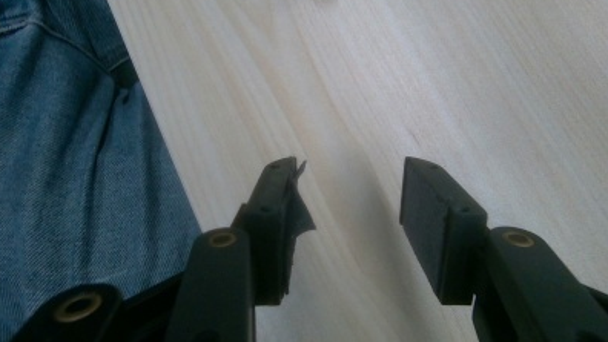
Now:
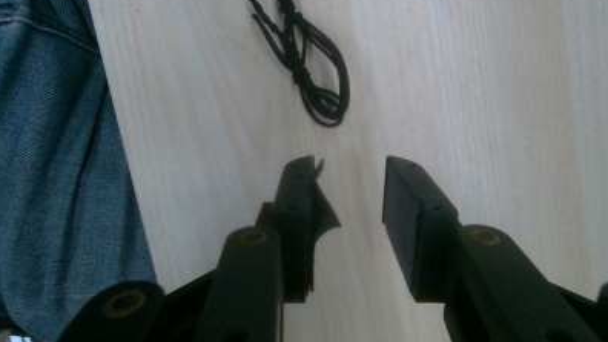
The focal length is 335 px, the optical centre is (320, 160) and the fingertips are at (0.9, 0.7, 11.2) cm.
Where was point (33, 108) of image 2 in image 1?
[48, 97]
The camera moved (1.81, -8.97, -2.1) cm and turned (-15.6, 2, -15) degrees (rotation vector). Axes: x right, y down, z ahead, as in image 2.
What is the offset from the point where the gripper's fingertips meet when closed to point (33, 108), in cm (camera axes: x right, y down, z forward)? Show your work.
In image 1: (48, 97)
Lens distortion: small
With the camera's turn undone = (48, 97) rotated by (15.6, -2, 15) degrees = (33, -94)
Disparity in y = -94 - 108 = -202 px
Pixels from centre = -94 - 160 = -254 px
Depth = (focal length · move down - pixels from centre · move ahead) / disparity = (335 · (-8.97) - (-254) · (-2.1)) / (-202) = (-3004.95 - 533.4) / (-202) = -3538.35 / (-202) = 17.5 cm
Right of the camera ≈ -15.2 cm
Down from the camera ≈ -2.8 cm
Offset = (right, down, depth) - fingertips = (-15.2, -2.8, 17.5) - (0.9, 0.7, 11.2) = (-16.1, -3.5, 6.3) cm
Between the fingers? no
